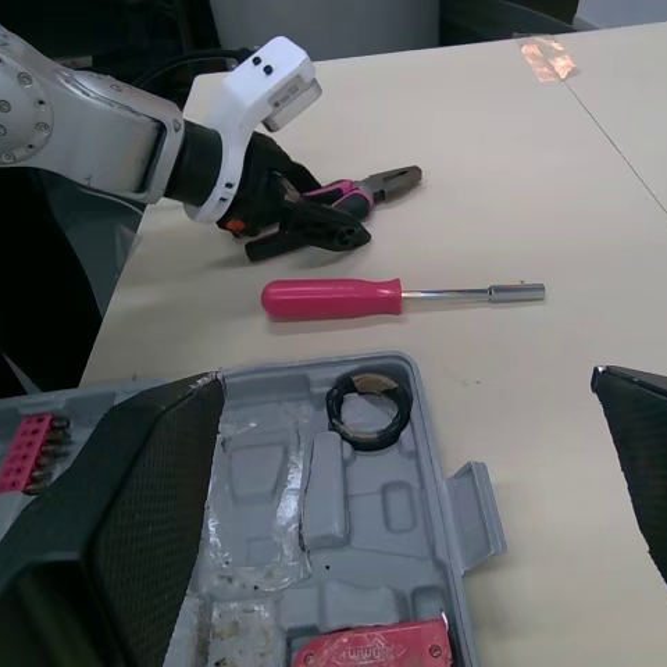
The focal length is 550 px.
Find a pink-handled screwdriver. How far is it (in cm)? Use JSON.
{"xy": [293, 299], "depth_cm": 34.5}
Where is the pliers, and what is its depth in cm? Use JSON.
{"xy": [321, 218], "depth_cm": 38.0}
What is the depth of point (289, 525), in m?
0.248
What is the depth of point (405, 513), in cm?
24.6
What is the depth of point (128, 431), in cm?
7.1
